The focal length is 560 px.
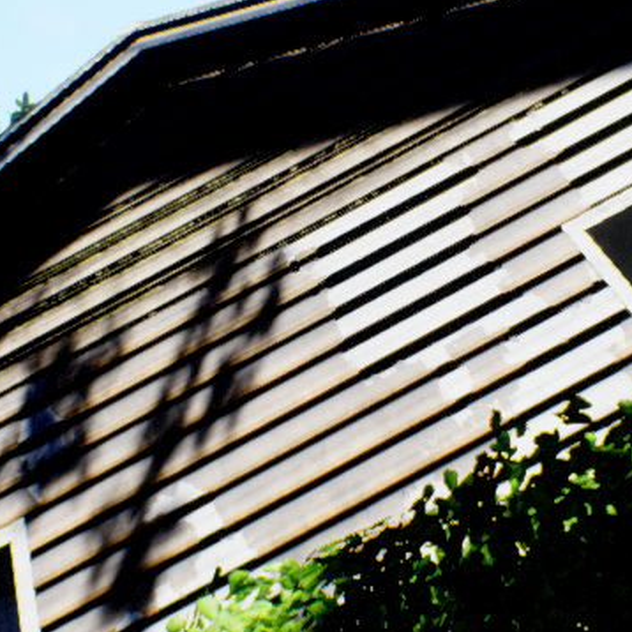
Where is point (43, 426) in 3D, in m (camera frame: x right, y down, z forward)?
(-1.89, 0.75, 4.16)

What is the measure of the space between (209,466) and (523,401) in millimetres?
1967

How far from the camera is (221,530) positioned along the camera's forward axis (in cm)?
351

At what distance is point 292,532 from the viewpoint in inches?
133

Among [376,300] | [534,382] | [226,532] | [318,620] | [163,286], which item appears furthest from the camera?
[163,286]

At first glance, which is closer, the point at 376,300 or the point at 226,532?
the point at 226,532

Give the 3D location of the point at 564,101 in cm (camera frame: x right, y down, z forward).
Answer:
(181, -157, 390)

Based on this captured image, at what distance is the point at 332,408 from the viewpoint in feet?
11.7

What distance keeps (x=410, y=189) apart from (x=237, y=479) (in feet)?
7.45

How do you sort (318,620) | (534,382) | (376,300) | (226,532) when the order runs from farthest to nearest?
(376,300), (226,532), (534,382), (318,620)

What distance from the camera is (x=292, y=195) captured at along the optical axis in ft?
14.1

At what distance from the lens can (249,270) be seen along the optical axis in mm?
4142

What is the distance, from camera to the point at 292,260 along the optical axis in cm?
407

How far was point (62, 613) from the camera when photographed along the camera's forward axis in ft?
11.9

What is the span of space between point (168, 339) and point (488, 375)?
222 cm

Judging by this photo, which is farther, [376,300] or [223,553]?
[376,300]

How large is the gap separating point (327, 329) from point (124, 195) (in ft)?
7.36

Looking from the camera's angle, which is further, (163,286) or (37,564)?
(163,286)

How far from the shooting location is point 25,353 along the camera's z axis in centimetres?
445

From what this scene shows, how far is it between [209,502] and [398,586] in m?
2.20

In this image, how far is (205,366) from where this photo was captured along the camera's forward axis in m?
3.95

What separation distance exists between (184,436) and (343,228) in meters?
1.77

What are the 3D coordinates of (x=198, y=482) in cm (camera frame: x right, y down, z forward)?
(-72, 103, 366)
